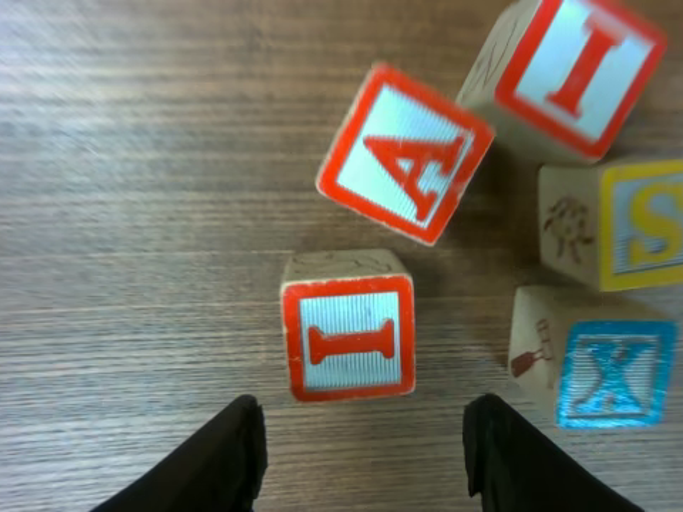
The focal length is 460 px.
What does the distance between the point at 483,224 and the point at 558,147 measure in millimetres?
35

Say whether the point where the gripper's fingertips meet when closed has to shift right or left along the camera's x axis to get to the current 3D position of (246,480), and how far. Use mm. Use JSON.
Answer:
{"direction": "left", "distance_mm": 23}

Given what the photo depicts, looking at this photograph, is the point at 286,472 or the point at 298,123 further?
the point at 286,472

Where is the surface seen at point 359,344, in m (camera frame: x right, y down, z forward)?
(0.004, 0.020, 0.105)

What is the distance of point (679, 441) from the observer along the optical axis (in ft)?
0.49

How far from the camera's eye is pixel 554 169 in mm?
120

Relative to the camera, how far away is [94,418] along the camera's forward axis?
0.14 m

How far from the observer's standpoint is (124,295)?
0.432 ft

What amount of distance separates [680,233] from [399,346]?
0.07m

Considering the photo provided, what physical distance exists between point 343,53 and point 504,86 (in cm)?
4.6

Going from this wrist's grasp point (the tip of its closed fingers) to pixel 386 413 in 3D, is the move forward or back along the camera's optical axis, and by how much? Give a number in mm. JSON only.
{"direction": "forward", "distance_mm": 48}

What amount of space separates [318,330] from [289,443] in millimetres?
58

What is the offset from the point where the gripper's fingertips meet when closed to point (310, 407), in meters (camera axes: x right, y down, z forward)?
(-0.015, 0.012, 0.046)

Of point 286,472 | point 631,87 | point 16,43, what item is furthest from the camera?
point 286,472

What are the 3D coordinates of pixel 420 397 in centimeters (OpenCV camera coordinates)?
(2.5, 4.4, 14.2)

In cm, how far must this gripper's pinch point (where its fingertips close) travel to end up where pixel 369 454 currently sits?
5.9

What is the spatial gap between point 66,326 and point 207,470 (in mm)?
88

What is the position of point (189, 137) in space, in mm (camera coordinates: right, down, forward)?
(-39, -31, 123)

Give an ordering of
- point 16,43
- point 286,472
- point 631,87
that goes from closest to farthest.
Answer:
1. point 631,87
2. point 16,43
3. point 286,472

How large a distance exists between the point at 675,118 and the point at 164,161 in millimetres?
144

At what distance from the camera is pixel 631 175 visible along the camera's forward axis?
0.325 ft

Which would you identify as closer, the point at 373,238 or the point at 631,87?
the point at 631,87

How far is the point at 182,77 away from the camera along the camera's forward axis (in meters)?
0.12

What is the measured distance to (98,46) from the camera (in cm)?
11.8

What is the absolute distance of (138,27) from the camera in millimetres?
117

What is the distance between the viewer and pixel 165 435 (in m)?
0.14

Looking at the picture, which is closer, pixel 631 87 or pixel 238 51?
pixel 631 87
